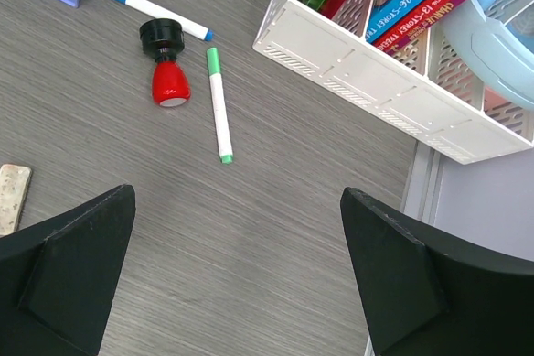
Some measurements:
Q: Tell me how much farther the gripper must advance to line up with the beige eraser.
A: 3.0 in
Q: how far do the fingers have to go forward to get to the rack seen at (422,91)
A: 8.1 in
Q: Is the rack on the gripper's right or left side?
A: right
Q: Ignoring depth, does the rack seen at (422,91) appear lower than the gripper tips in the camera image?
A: no
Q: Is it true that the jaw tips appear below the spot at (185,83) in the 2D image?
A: yes
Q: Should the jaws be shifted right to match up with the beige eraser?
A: no
